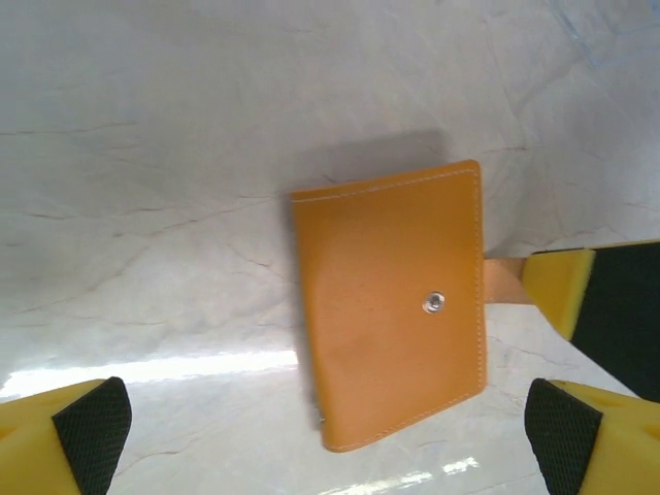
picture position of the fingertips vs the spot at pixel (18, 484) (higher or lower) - Higher.
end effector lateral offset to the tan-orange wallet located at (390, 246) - Right: 2.3 centimetres.
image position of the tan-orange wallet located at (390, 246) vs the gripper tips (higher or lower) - Higher.
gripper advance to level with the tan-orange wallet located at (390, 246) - 6.5 centimetres.
